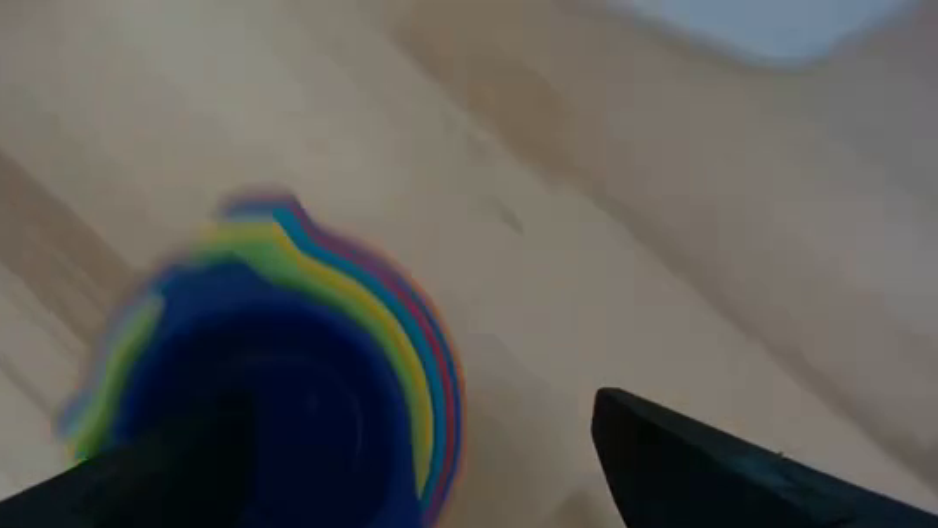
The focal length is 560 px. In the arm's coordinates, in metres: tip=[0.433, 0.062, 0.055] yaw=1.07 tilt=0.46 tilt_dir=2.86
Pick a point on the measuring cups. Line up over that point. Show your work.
Measuring cups: at (289, 400)
Where the gripper would land: (439, 415)
Offset right in the picture ≈ -0.029 m
Offset up in the picture ≈ 0.003 m
Picture right, in the arm's axes = (cos(yaw), sin(yaw)) = (cos(1.07), sin(1.07)) = (0.480, 0.877)
Picture up, in the arm's axes = (-sin(yaw), cos(yaw)) = (-0.877, 0.480)
Move = offset right × picture right + offset up × picture up = -0.029 × (0.480, 0.877) + 0.003 × (-0.877, 0.480) = (-0.017, -0.024) m
Target = tip + move = (0.433, 0.062) + (-0.017, -0.024) = (0.416, 0.038) m
Length of the move = √((-0.017)² + (-0.024)²) = 0.029 m
Already lined up (within 0.02 m)? 0.029 ≥ 0.02, so no
